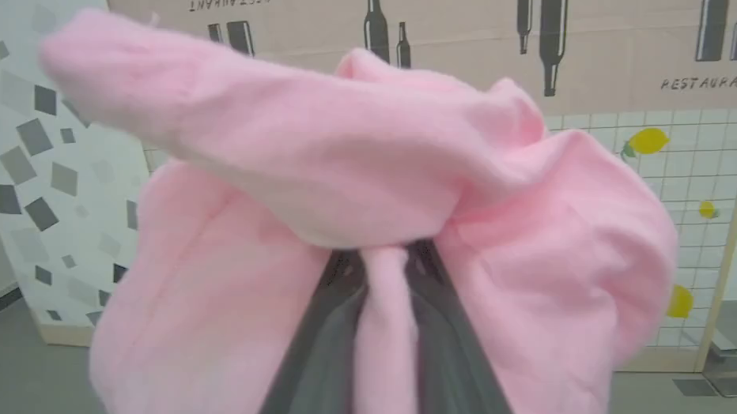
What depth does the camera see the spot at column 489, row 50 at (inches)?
roughly 26.1 in
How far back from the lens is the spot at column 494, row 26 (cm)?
roughly 65.1 cm
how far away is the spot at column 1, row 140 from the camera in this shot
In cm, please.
roughly 86.8 cm
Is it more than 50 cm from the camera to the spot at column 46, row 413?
yes
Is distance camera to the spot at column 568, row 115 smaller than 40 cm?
no
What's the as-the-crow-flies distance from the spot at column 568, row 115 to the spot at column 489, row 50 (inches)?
roughly 7.1 in
